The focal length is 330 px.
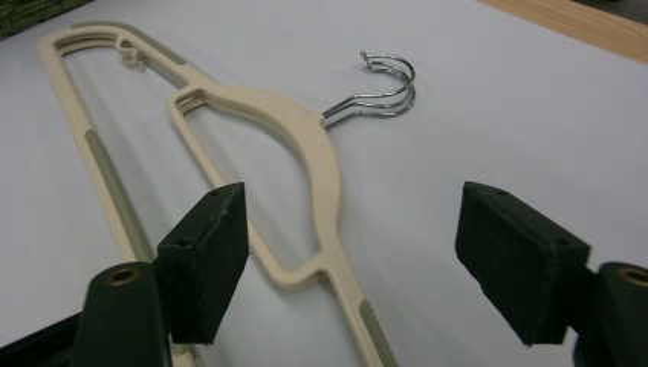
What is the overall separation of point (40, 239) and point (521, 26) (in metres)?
0.363

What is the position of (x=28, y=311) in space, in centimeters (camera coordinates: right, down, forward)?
(-14.2, 6.2, 15.9)

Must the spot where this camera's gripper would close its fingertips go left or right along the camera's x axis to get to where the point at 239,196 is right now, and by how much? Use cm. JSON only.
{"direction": "left", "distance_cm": 3.2}

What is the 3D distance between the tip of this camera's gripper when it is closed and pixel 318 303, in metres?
0.068

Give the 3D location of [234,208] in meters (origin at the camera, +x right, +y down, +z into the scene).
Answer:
(-0.024, 0.007, 0.089)

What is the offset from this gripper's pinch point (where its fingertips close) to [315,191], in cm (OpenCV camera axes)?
(-1.3, -0.2, 7.0)

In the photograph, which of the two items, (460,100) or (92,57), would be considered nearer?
(460,100)

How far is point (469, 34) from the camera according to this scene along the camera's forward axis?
10.42 inches

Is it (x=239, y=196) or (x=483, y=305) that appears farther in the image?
(x=483, y=305)

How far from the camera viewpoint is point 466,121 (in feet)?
0.707

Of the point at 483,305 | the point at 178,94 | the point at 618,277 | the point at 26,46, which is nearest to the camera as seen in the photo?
the point at 618,277

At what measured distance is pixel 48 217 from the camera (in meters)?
0.187

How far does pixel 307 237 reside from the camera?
0.576 ft

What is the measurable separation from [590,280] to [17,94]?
34.4 centimetres

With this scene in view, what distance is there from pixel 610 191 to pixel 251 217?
20.0 cm

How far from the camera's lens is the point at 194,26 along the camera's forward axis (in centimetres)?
28.5

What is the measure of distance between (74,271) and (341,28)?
0.249 meters

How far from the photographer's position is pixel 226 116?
225 millimetres

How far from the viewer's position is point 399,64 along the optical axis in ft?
0.814

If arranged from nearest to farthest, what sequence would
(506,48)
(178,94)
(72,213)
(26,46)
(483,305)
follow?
1. (483,305)
2. (72,213)
3. (178,94)
4. (506,48)
5. (26,46)

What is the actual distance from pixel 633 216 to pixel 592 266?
4.3 centimetres

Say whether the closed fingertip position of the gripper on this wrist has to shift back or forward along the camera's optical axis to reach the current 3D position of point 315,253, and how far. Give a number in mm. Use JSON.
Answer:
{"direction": "forward", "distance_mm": 58}

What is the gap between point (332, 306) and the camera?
156 millimetres

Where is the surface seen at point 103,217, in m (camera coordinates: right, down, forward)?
(-0.124, 0.019, 0.186)

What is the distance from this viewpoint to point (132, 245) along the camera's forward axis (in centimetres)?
16.7

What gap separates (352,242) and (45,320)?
152 millimetres

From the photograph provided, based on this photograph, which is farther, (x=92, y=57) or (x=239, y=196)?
(x=92, y=57)
